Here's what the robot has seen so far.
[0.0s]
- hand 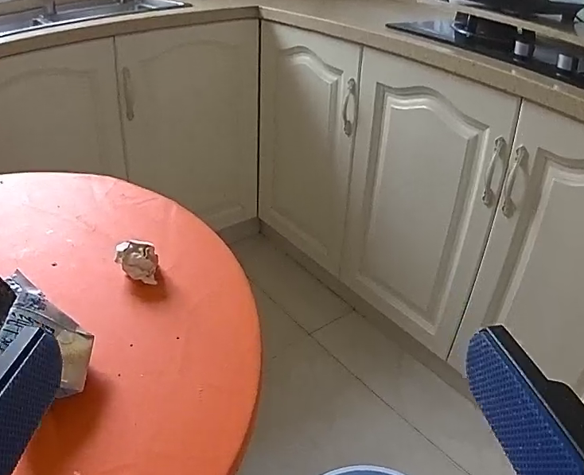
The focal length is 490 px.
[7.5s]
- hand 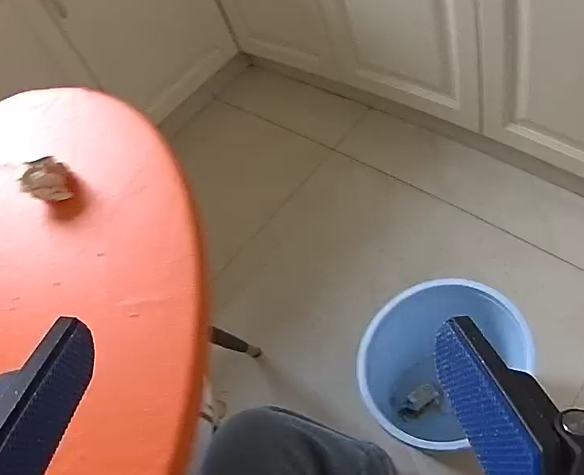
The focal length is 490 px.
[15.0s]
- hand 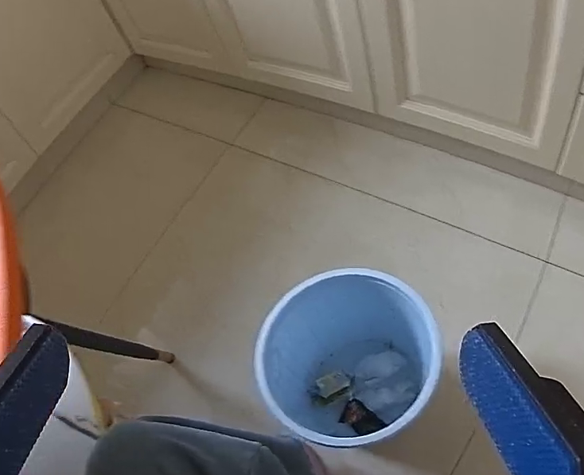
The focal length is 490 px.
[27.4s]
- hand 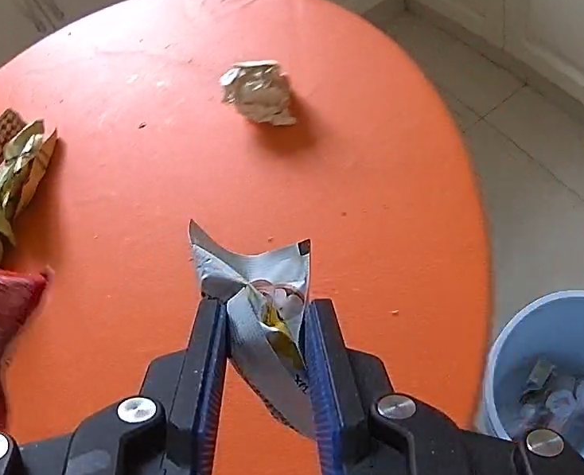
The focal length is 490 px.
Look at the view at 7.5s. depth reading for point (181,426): 213 mm.
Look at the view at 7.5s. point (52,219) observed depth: 317 mm.
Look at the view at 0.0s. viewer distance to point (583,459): 67 mm.
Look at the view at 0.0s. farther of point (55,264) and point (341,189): Point (341,189).
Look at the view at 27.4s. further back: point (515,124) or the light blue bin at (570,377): Point (515,124).
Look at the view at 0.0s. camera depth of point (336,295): 1450 mm.
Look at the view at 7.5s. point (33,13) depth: 909 mm.
